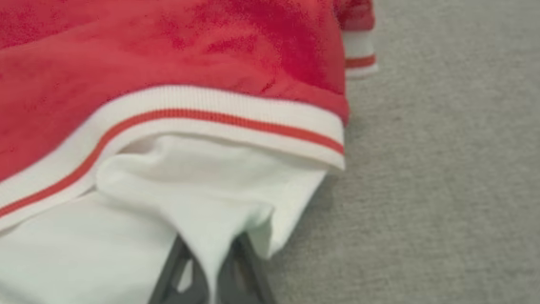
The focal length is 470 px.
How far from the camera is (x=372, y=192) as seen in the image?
16.0 cm

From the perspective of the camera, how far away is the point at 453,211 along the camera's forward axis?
0.154m

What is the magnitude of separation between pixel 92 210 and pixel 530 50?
0.185m

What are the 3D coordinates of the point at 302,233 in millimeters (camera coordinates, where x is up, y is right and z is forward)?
(-26, 10, 150)

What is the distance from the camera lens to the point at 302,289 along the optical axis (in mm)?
138

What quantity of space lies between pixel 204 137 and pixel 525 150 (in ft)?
0.372

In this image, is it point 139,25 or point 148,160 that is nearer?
point 148,160

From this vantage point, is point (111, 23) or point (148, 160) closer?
point (148, 160)

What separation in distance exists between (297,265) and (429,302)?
39 mm

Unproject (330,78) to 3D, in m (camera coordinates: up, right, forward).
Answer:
(0.021, 0.017, 0.143)

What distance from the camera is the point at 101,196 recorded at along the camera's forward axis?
12.9cm

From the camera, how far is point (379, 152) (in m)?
0.172

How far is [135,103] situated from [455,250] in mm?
105

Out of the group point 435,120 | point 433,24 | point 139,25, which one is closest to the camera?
point 139,25

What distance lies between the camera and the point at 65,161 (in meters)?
0.140

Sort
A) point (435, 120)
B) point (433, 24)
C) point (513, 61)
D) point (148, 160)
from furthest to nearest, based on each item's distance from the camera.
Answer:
1. point (433, 24)
2. point (513, 61)
3. point (435, 120)
4. point (148, 160)

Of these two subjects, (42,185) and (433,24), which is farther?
(433,24)

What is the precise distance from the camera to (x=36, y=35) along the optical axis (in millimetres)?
193

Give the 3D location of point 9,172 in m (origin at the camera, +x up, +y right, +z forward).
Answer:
(-0.006, -0.085, 0.144)

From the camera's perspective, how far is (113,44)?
0.515 feet

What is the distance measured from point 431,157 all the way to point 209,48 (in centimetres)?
8.5

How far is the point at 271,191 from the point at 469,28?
14.2cm

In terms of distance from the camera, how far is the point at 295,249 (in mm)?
147
